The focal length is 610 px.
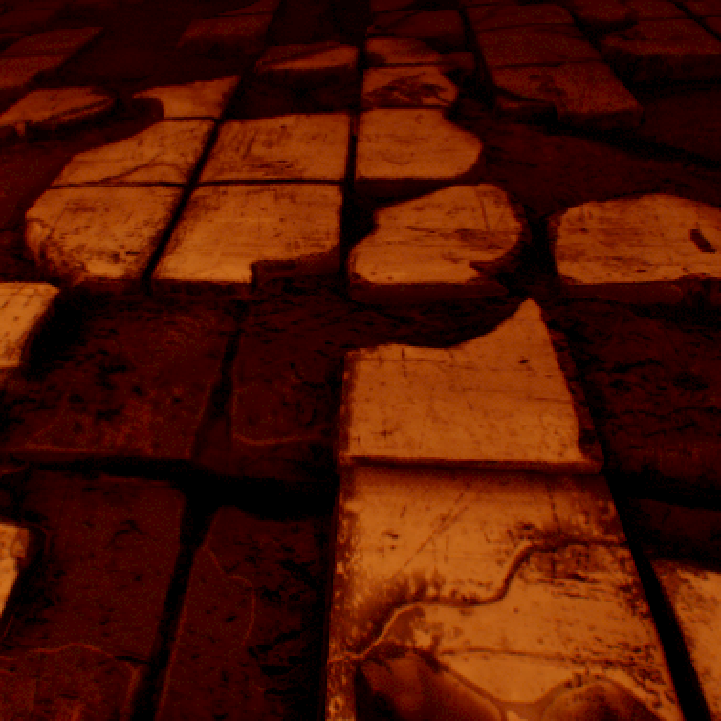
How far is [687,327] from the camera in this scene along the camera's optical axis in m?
1.66

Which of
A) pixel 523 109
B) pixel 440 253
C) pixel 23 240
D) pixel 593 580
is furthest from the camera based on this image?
pixel 523 109

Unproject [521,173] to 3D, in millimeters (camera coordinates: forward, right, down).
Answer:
(2184, 561, -679)

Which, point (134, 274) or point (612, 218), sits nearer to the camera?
point (134, 274)

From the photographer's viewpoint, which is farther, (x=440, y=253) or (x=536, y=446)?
(x=440, y=253)

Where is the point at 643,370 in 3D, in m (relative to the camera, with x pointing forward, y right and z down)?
(1.55, 0.66, 0.01)

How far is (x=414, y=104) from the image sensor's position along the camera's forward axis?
95.9 inches

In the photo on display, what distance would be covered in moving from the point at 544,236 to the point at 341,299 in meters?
0.63

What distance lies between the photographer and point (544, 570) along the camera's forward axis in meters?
1.17

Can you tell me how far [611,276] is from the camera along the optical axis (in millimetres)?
1671

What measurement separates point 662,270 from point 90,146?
88.7 inches

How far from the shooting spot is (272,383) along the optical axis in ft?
4.97

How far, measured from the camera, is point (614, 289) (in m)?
1.67

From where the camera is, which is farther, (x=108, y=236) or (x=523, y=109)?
(x=523, y=109)

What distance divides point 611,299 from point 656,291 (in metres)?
0.11

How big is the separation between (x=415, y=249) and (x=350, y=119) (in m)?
0.90

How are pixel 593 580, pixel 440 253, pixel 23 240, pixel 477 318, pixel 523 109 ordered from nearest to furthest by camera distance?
pixel 593 580, pixel 477 318, pixel 440 253, pixel 23 240, pixel 523 109

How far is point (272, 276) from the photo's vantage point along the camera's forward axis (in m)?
1.77

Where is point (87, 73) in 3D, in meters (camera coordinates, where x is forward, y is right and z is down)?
(3.16, -1.56, -1.64)

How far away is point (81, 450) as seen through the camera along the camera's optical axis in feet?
4.62

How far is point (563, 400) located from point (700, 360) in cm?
44

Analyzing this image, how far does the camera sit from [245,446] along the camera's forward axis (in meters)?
1.44

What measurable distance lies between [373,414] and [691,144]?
183 cm
